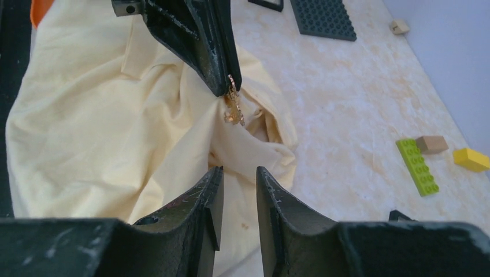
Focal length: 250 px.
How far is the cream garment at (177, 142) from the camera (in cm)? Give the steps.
Physical size: about 33.1 cm
Edge pixels: (18, 95), (293, 177)
Size in the image = sqrt((293 - 18)^2 + (177 - 95)^2) = 287 px
Distance from the camera = focal length * physical size / size in the image = 250 * 33.1 / 287 = 28.8 cm
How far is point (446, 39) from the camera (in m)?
0.500
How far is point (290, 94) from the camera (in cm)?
40.2
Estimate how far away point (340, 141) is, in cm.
39.3
